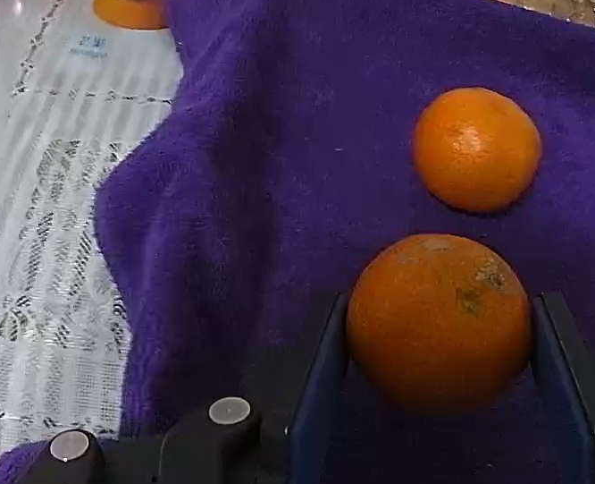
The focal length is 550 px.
Which is the closer of the two, pixel x=583, y=66 or pixel x=326, y=360?
pixel x=326, y=360
Which is the closer of the two, pixel x=129, y=416 or pixel x=394, y=39?
pixel x=129, y=416
Which is the closer of the two, pixel x=587, y=387 or pixel x=422, y=312?
pixel x=587, y=387
Say the depth of pixel x=300, y=122. [centimeters] Digits only.
19.1
How far apart are pixel x=326, y=360 and pixel x=394, y=39 in real space, point to point, in centimeters? Digits only.
15.9
So how far is pixel x=583, y=66 from pixel x=300, y=122, in centimeters? Digits only.
14.0
I'm wondering how far pixel x=422, y=312 is from pixel x=587, y=387. [centimeters] Digits only.
3.6
